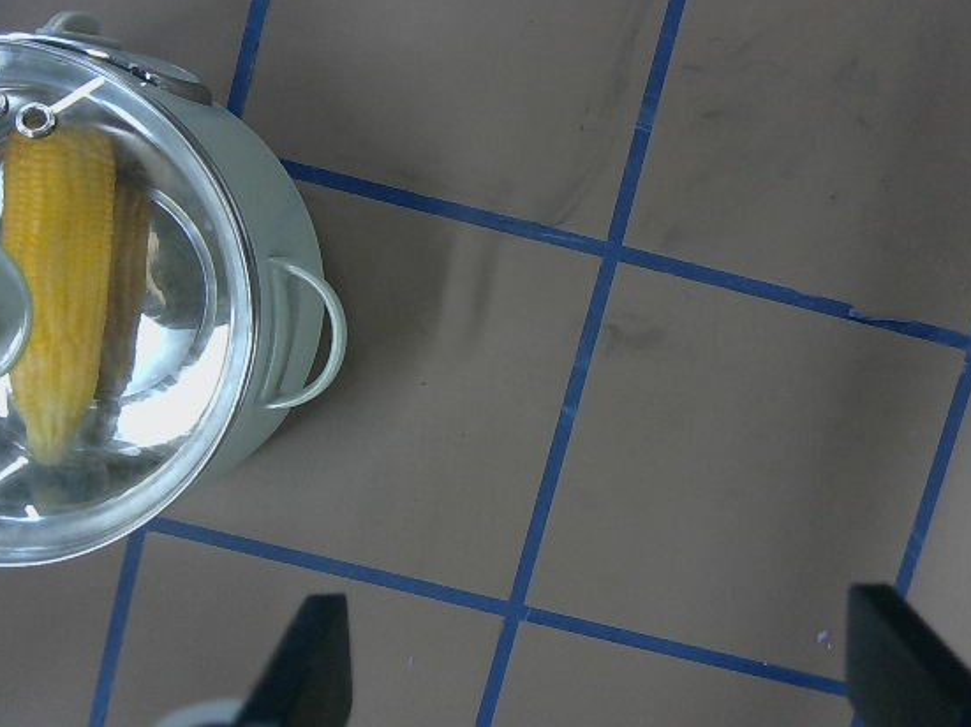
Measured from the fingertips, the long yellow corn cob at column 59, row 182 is 371 millimeters away.
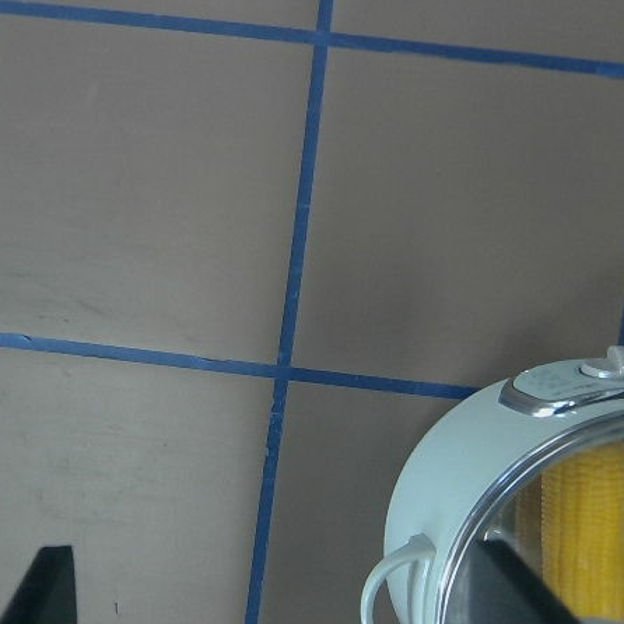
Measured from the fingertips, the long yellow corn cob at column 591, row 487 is 303 millimeters away.
